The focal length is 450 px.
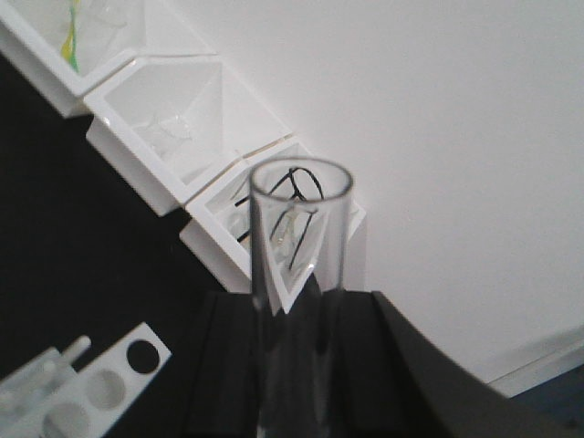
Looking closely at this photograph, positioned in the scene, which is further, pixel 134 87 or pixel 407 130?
pixel 407 130

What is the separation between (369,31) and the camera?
0.583 meters

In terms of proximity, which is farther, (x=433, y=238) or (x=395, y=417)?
(x=433, y=238)

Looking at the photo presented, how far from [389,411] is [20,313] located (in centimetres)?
35.9

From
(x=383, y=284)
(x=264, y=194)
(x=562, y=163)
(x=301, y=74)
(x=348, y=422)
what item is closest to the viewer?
(x=348, y=422)

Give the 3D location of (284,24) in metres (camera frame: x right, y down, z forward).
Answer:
(-0.010, -0.245, 0.617)

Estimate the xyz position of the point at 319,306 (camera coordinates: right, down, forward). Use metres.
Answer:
(0.006, 0.021, 0.096)

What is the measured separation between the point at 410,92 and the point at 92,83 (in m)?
0.380

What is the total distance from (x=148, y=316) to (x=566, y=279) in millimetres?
521

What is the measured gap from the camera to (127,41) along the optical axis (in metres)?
0.628

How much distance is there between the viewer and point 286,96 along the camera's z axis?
2.128 feet

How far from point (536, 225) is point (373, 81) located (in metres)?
0.281

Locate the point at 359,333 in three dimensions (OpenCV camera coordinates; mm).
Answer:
(14, 27, 95)

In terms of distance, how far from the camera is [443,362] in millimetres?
82

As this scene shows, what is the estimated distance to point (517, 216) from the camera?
23.35 inches

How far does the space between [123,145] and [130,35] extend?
23.4 cm

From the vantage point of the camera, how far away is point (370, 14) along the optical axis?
22.70 inches

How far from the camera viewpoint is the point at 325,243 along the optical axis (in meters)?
0.099

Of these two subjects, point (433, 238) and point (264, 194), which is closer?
point (264, 194)

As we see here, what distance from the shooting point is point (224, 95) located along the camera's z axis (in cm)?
66.5

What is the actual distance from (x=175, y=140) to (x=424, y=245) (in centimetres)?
37.0

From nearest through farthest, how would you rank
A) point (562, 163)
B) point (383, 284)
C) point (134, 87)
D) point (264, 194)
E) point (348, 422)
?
1. point (348, 422)
2. point (264, 194)
3. point (134, 87)
4. point (562, 163)
5. point (383, 284)

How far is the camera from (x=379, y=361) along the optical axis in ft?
0.290
